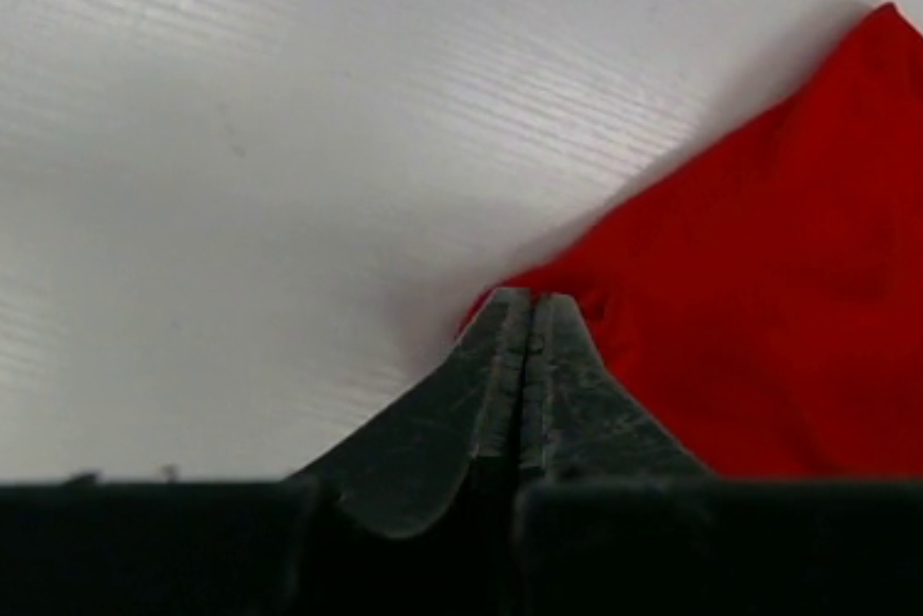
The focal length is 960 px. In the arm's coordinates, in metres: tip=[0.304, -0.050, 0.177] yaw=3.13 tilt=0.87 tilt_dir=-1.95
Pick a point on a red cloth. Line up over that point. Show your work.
Red cloth: at (806, 298)
Where the gripper would land: (344, 209)
Offset right in the image ≈ 0.163 m
Offset up in the image ≈ -0.040 m
Image right, in the arm's axes = (cos(yaw), sin(yaw)) = (cos(3.13), sin(3.13)) = (-1.000, 0.012)
Image up, in the arm's axes = (-sin(yaw), cos(yaw)) = (-0.012, -1.000)
Move = offset right × image right + offset up × image up = 0.163 × (-1.000, 0.012) + (-0.040) × (-0.012, -1.000) = (-0.163, 0.042) m
New position = tip + move = (0.304, -0.050) + (-0.163, 0.042) = (0.141, -0.008) m
Length of the move = √((-0.163)² + 0.042²) = 0.168 m
Lined up to begin with (within 0.02 m)? 0.168 ≥ 0.02, so no
